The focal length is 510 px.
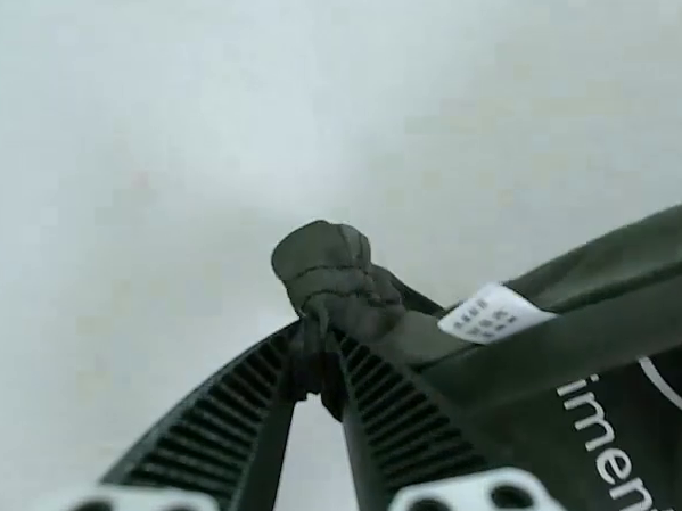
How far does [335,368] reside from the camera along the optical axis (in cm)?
12.0

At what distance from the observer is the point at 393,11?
25.8 centimetres

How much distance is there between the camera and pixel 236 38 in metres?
0.285

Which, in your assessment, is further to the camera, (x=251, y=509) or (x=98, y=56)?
(x=98, y=56)

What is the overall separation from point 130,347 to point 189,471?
22.1 cm

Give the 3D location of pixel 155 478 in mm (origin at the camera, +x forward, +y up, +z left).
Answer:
(82, -35, 29)

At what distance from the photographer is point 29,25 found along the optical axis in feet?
1.094

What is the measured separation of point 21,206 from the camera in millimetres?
320

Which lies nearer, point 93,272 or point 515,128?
point 515,128

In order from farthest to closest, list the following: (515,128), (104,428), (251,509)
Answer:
(104,428) → (515,128) → (251,509)

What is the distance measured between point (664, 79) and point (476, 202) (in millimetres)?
92

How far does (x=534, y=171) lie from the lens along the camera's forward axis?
0.751 ft

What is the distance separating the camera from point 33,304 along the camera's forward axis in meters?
0.310

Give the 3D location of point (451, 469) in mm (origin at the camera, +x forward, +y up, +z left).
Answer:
(84, -35, -18)

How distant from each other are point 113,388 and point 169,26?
0.678 feet

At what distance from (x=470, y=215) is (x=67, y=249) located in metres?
0.231

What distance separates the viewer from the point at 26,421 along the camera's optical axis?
303 mm
